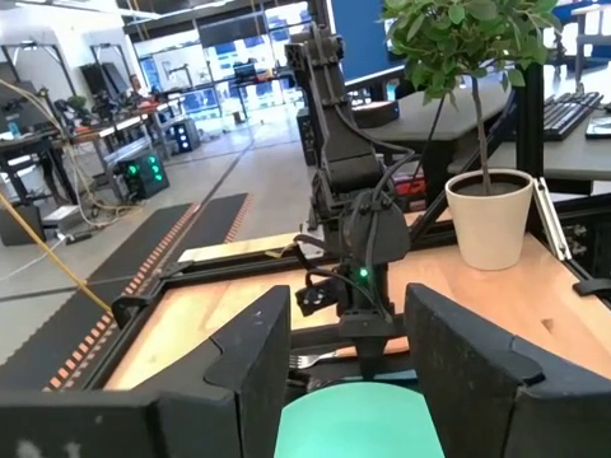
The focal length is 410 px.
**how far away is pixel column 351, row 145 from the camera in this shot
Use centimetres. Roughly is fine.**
50

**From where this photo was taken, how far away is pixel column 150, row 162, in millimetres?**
4417

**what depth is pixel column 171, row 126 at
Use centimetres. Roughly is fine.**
554

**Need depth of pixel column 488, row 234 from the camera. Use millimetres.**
639

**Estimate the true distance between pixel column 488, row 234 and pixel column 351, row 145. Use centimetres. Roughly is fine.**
29

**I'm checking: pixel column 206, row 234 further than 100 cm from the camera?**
yes

